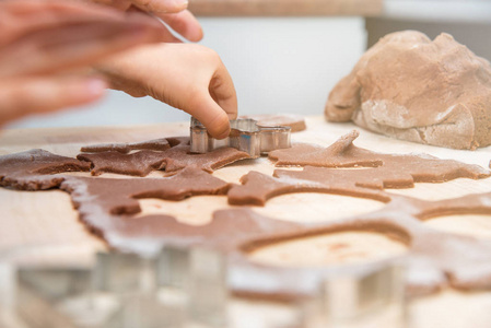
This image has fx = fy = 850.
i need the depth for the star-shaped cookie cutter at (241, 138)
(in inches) 21.2 in
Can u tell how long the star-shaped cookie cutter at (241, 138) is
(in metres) 0.063 m
